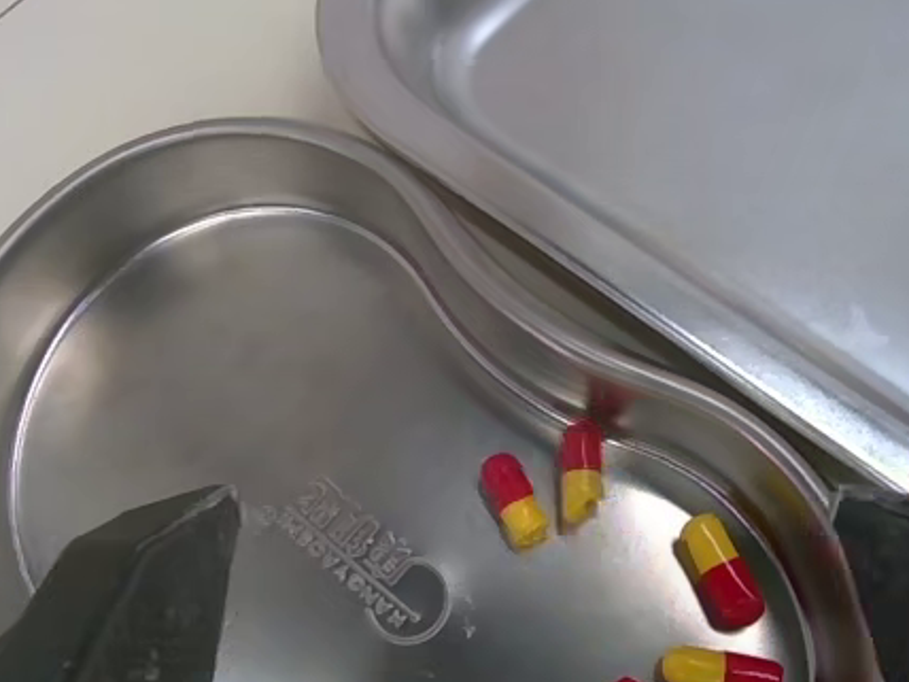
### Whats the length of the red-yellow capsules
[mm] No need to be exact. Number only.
20

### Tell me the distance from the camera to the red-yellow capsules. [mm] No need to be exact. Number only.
140

